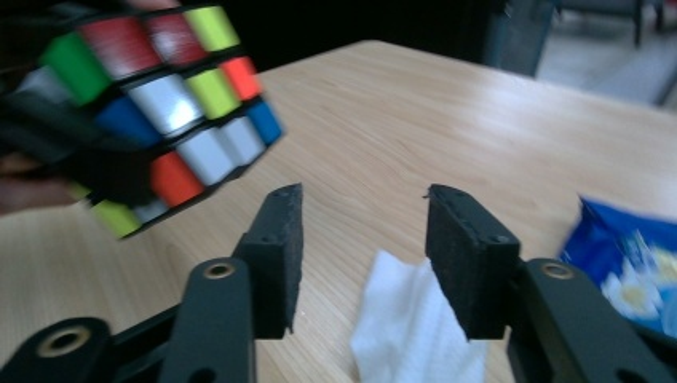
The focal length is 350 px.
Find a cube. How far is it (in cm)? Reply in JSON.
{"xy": [160, 96], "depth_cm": 10.4}
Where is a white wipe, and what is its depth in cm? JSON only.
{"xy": [415, 318], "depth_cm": 19.4}
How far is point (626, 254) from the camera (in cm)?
18.4
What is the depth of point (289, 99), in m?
0.441
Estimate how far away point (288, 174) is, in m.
0.311
